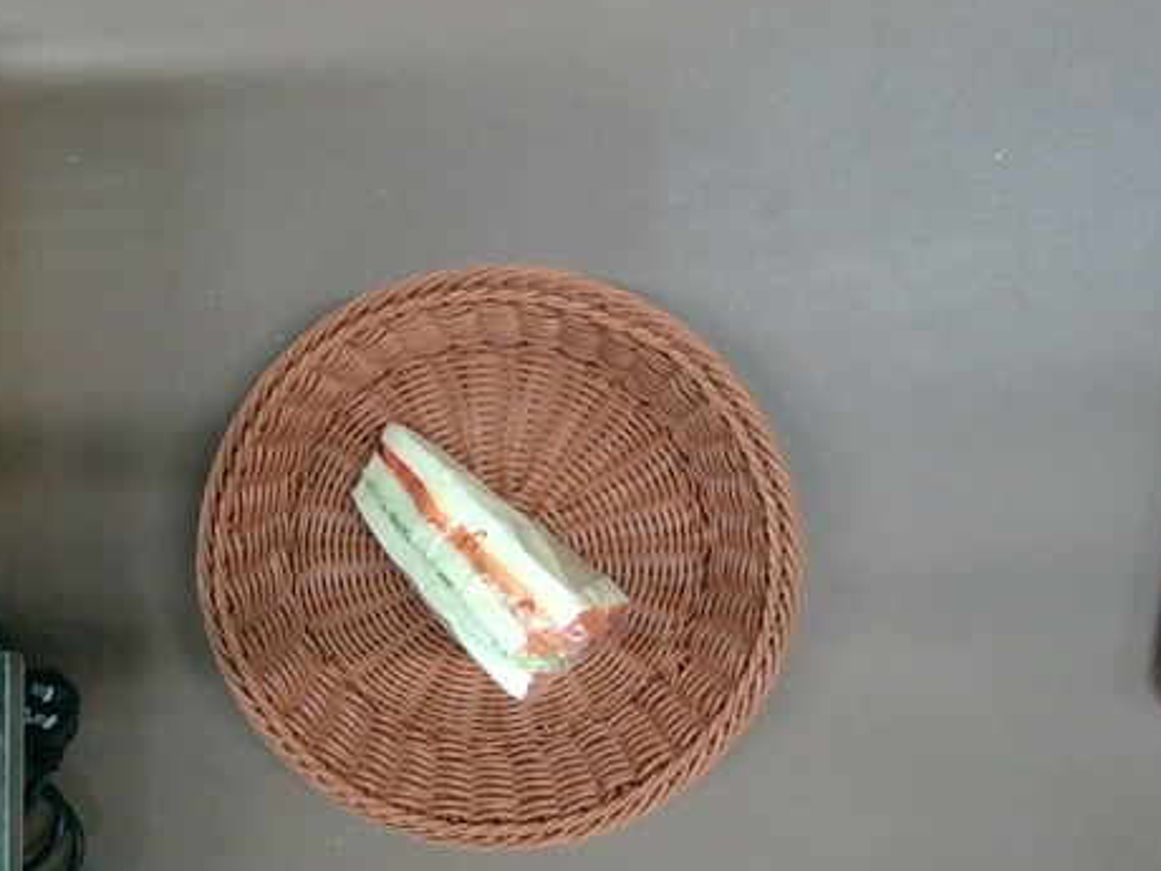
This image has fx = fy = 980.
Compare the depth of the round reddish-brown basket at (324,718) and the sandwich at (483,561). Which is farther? I think the round reddish-brown basket.
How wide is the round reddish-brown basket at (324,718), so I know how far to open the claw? Close to 29.0 centimetres.
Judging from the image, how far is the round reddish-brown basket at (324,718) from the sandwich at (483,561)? Somewhere around 15.0 centimetres.
